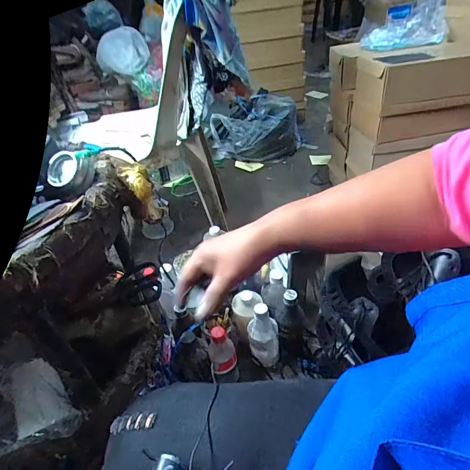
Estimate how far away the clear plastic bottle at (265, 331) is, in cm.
77.9
